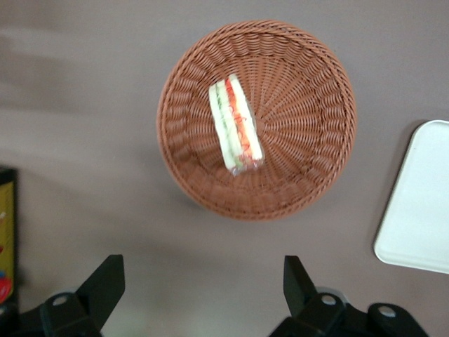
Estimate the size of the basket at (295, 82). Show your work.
True size ≈ 29.0 cm
Edges: (256, 20), (256, 220)
Size in pixels = 220 - 20 = 200 px
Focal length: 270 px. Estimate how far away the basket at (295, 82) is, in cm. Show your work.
Depth = focal length * true size / size in pixels = 270 * 29.0 / 200 = 39.1 cm
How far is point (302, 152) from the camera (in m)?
0.449
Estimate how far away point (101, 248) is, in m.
0.521
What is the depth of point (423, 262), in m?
0.506
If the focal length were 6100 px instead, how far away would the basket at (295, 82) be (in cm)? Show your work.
Depth = focal length * true size / size in pixels = 6100 * 29.0 / 200 = 884.5 cm
